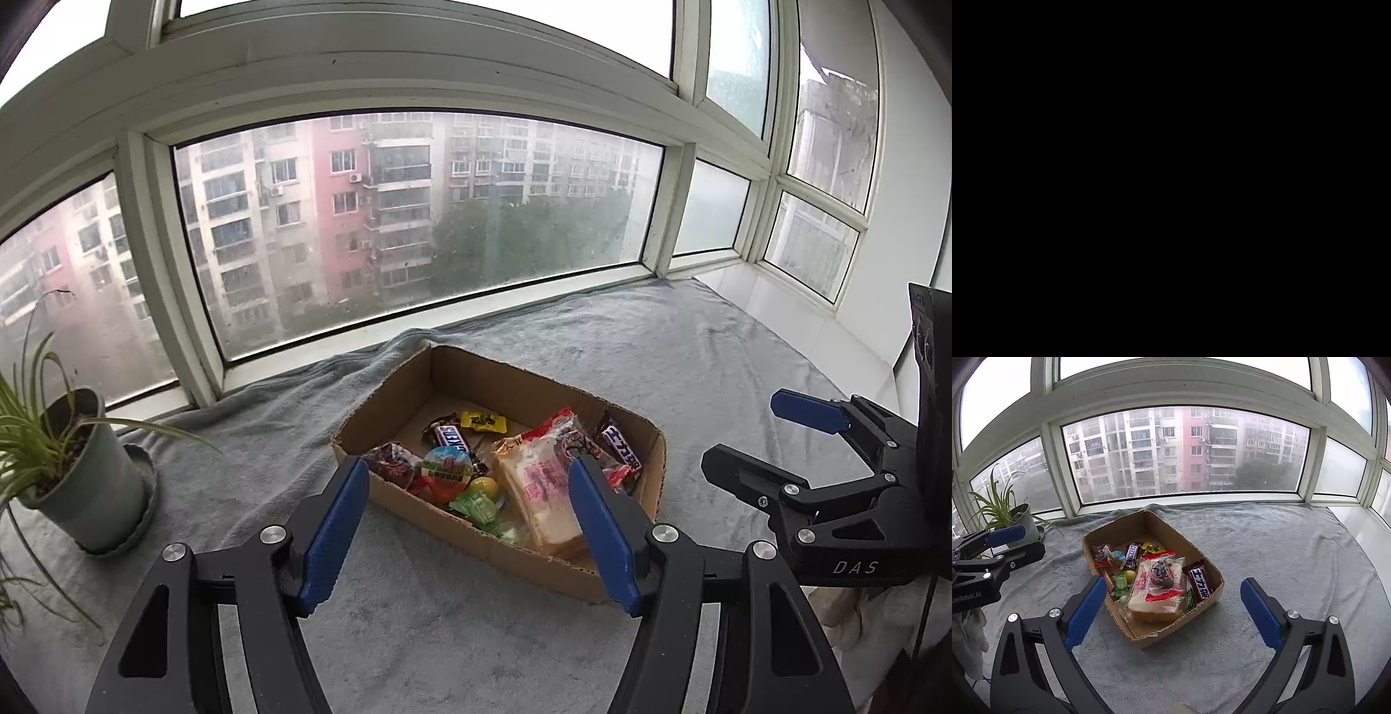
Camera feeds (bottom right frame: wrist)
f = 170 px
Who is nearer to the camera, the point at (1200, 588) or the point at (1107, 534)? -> the point at (1200, 588)
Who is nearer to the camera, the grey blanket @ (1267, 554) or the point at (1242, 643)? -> the point at (1242, 643)
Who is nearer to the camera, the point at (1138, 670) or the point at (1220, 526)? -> the point at (1138, 670)
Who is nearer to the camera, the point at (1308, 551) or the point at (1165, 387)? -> the point at (1165, 387)
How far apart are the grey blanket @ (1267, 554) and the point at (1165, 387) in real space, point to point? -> 17.5 inches
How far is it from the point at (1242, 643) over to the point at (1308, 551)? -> 11.7 inches
